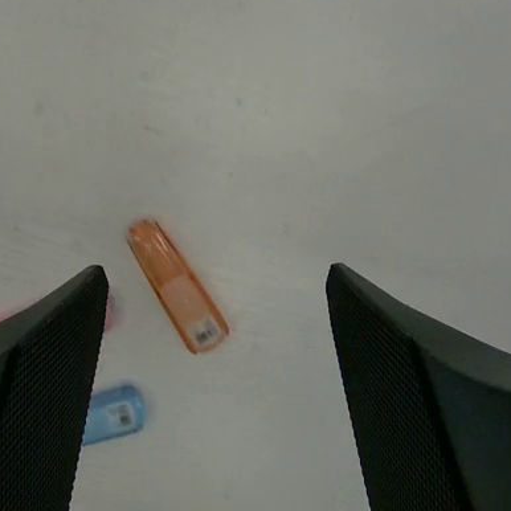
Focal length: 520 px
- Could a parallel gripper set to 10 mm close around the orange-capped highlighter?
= no
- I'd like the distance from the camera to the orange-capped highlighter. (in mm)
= 297
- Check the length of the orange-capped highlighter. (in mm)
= 85
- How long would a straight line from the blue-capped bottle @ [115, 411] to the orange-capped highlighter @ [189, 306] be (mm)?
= 74
